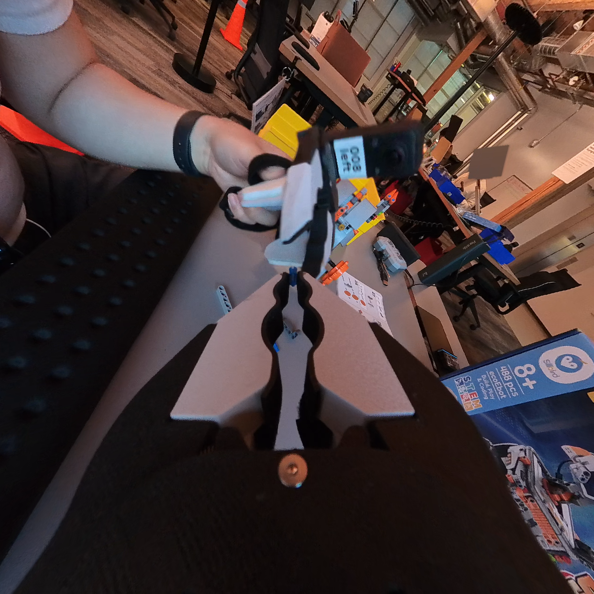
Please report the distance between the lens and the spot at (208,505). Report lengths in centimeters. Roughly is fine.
5 cm
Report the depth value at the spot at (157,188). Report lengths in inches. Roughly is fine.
12 in
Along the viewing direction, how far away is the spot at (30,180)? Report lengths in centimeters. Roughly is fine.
36 cm
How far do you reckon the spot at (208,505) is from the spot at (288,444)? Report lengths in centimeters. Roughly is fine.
23 cm
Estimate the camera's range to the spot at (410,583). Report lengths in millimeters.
38 mm
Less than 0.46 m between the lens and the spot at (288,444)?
yep
